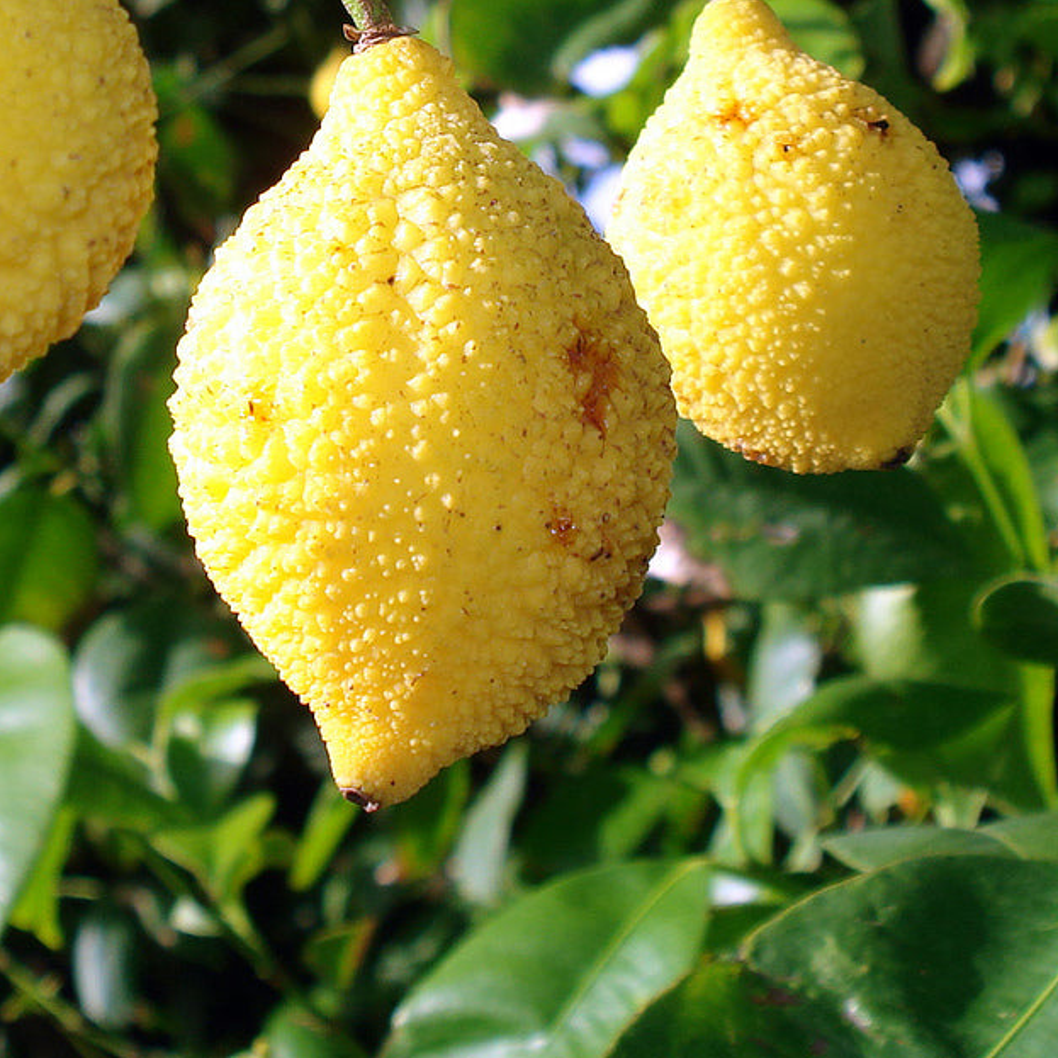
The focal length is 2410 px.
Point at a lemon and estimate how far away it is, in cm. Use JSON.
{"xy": [418, 427], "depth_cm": 26.4}
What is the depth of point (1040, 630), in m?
0.39
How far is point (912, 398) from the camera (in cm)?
31.0
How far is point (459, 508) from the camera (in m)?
0.26
